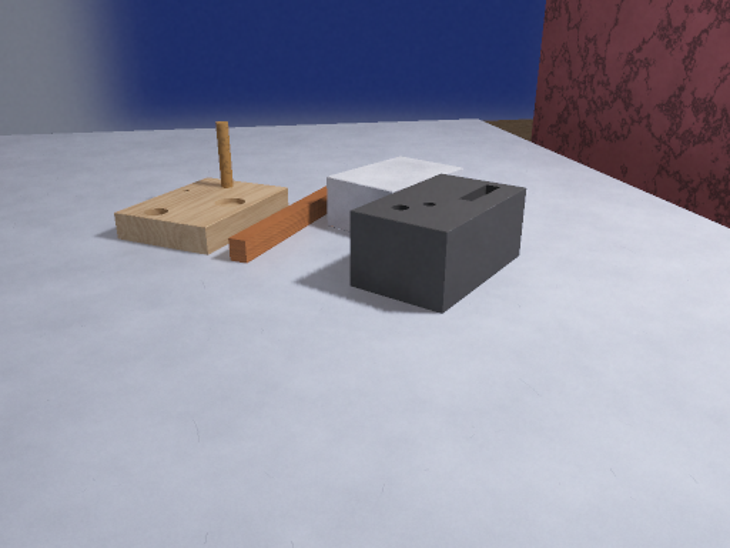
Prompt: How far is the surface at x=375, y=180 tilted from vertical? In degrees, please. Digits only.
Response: 88

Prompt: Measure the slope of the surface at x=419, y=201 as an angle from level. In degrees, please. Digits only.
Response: 1

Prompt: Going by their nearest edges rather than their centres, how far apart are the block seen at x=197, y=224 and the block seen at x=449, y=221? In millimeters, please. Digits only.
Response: 136

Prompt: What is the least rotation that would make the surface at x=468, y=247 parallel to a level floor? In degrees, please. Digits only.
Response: 90

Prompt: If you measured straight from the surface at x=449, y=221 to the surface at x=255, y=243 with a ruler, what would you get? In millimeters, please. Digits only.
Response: 176

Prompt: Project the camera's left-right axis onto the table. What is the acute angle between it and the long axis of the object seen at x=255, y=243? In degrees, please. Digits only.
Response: 66

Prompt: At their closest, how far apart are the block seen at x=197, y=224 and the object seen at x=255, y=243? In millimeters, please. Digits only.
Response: 24

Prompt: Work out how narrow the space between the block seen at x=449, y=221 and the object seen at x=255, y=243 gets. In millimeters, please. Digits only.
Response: 96

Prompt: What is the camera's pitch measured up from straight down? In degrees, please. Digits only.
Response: 67

